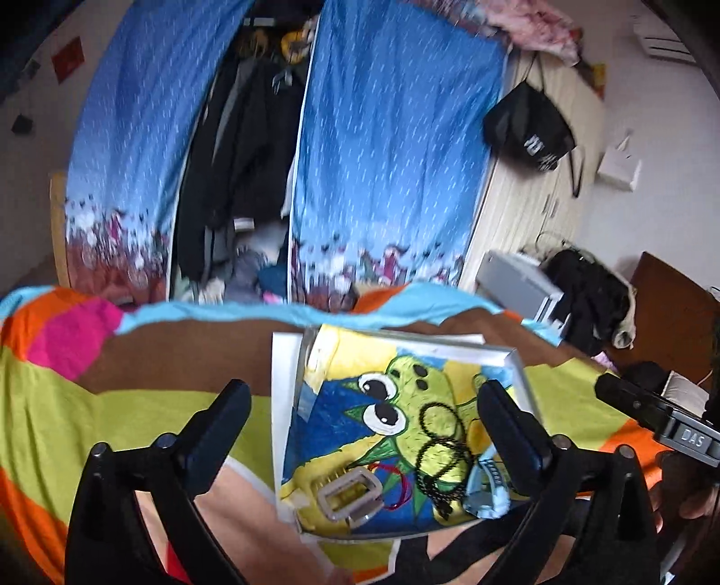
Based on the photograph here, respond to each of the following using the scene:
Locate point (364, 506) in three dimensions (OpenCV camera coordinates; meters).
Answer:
(0.003, 0.187, 0.204)

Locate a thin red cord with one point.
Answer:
(400, 485)

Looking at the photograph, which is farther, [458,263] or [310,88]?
[458,263]

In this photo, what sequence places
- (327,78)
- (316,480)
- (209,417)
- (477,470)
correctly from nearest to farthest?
1. (209,417)
2. (316,480)
3. (477,470)
4. (327,78)

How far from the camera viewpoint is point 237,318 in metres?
0.403

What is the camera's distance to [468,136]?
76.4 centimetres

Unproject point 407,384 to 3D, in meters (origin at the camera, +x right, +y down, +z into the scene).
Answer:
(0.061, 0.109, 0.354)

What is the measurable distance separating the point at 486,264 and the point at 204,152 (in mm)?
1118

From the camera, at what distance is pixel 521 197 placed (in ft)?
3.117

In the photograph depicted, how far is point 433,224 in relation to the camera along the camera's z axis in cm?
87.6

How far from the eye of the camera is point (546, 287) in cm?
75.4

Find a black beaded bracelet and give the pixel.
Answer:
(443, 445)

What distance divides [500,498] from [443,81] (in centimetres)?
106.8

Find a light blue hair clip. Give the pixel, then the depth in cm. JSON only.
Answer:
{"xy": [488, 492], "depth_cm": 22.8}

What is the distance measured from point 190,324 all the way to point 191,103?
71.2cm

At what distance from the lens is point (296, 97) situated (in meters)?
0.700

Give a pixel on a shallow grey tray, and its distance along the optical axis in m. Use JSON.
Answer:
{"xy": [517, 365], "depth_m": 0.404}

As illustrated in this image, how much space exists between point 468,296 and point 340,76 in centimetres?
74.3

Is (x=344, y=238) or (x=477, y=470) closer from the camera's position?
(x=477, y=470)

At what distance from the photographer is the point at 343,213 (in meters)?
0.866

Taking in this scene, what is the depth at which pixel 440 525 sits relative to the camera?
21.6cm
